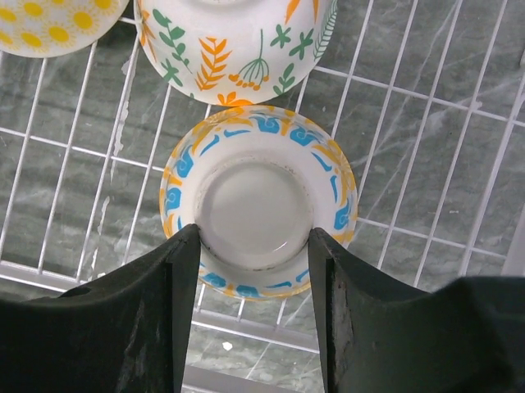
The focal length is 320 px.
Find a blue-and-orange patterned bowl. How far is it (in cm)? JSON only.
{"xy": [257, 175], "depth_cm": 14.4}
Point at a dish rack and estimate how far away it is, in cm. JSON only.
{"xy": [276, 329], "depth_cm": 25.3}
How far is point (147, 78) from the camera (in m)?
0.24
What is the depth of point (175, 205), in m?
0.16
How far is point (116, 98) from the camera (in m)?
0.24
